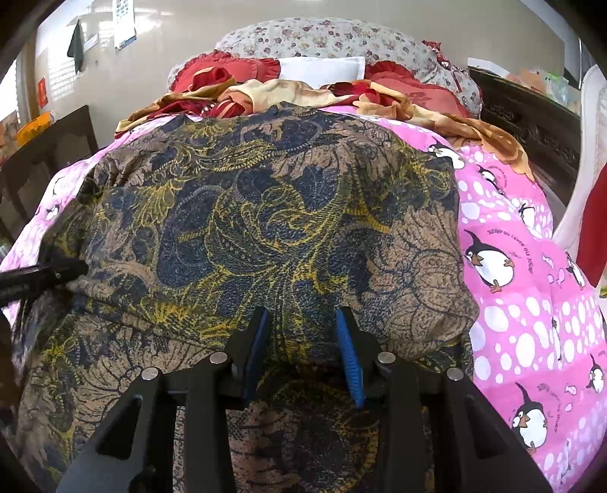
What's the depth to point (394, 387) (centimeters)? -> The depth is 6.0 centimeters.
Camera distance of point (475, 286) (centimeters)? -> Roughly 13.7 centimeters.
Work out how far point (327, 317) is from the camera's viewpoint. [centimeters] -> Around 11.0 centimeters.
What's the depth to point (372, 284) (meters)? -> Close to 0.121 meters.
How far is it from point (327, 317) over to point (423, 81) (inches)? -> My estimate is 38.0 inches.
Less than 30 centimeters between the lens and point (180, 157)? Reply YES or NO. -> YES.
